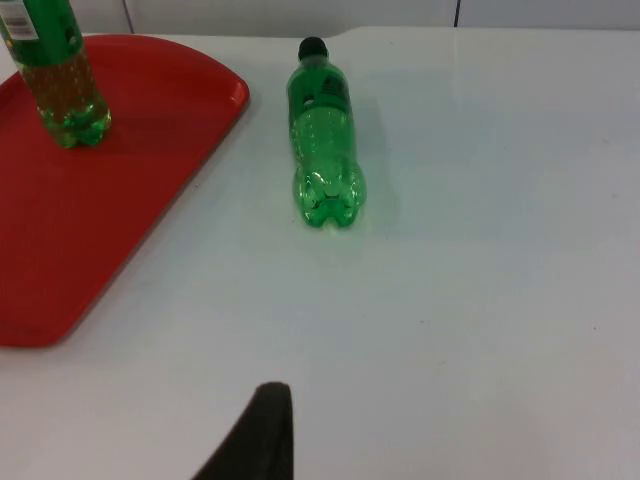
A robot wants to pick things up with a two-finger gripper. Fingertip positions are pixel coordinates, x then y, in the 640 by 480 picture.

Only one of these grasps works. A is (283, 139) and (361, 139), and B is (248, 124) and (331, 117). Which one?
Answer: A

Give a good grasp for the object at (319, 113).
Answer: [[277, 121], [361, 114]]

